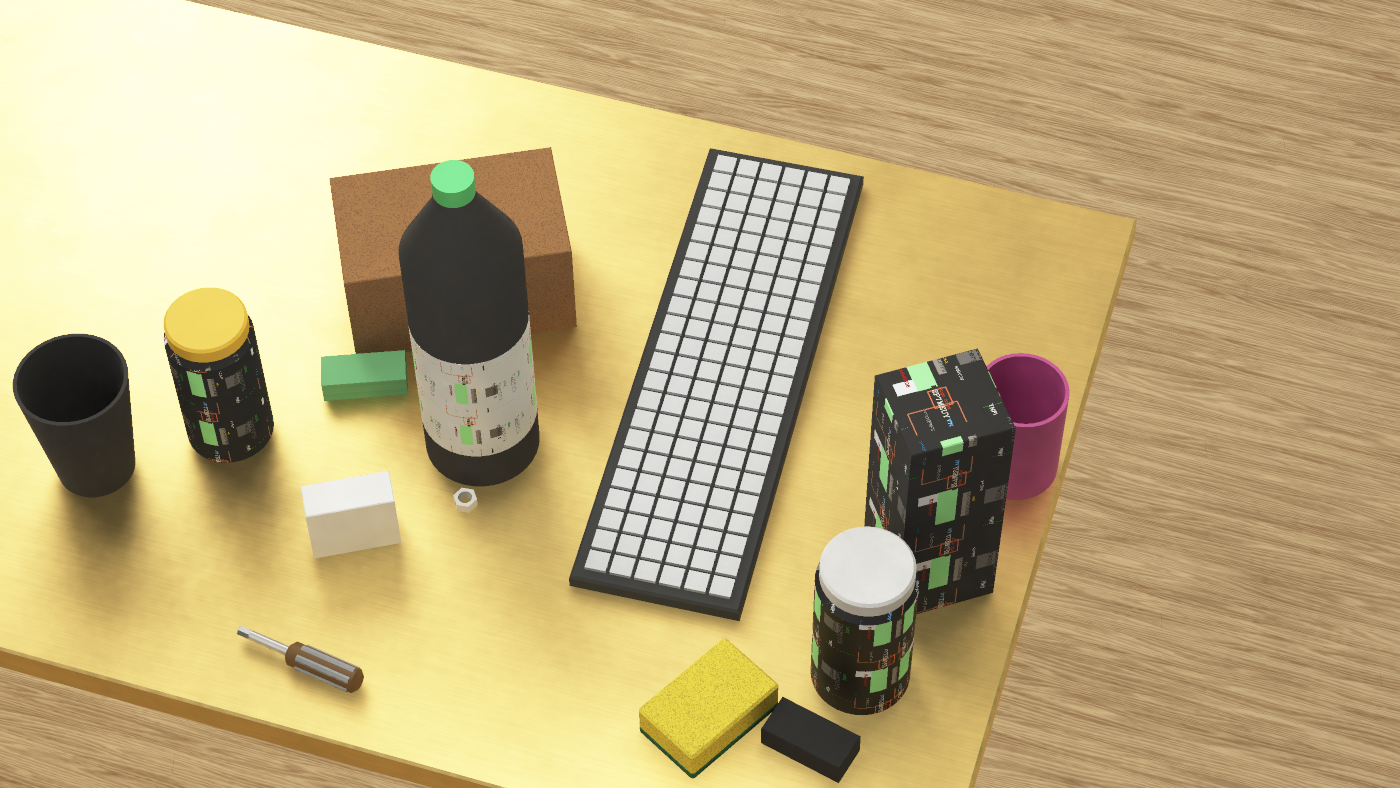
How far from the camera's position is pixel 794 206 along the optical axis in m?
2.36

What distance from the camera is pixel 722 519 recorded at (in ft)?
7.14

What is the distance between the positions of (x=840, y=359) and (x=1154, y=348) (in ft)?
3.47

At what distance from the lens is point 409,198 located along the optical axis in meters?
2.26

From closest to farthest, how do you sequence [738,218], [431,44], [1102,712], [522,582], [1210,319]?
1. [522,582]
2. [738,218]
3. [1102,712]
4. [1210,319]
5. [431,44]

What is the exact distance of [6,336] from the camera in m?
2.30

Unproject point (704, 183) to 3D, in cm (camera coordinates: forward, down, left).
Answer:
(237.5, -17.2, -0.4)

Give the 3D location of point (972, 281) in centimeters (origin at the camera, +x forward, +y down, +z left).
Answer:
(233.0, -9.0, -21.9)

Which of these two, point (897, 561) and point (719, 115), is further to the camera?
point (719, 115)

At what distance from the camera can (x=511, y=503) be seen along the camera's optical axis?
2.21m

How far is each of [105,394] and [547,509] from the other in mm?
347

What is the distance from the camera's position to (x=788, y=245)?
233.2 cm

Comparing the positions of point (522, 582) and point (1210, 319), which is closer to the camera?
point (522, 582)

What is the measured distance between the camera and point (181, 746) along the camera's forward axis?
2970 mm

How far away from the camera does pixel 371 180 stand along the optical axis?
2.27 metres

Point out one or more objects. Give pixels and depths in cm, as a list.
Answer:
- cup [77,394]: 220.7 cm
- bottle [470,332]: 206.1 cm

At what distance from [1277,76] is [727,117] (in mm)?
667

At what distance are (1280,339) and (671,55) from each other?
816mm
